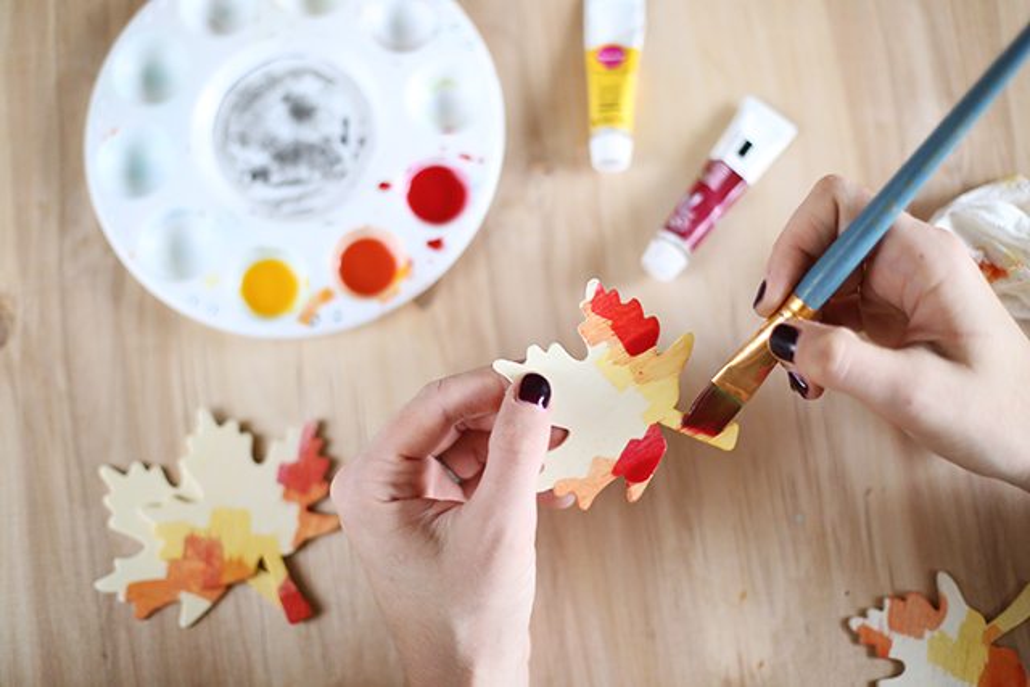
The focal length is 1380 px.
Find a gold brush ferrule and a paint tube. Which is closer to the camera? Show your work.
Gold brush ferrule: pixel (758, 354), depth ≈ 44.6 cm
Paint tube: pixel (720, 185), depth ≈ 49.3 cm
Depths: 44.6 < 49.3
Answer: gold brush ferrule
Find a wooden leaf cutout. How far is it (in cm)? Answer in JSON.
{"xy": [218, 520], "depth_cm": 50.8}
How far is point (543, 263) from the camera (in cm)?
51.0
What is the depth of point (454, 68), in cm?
51.5
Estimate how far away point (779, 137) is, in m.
0.498
